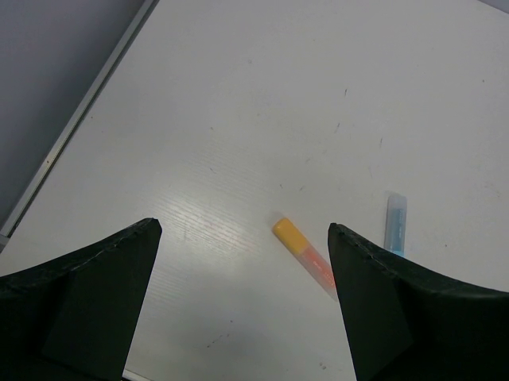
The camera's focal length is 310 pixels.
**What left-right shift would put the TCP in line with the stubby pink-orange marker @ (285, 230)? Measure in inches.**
right by 1.6 in

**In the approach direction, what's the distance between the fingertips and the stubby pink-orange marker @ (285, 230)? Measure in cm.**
11.9 cm

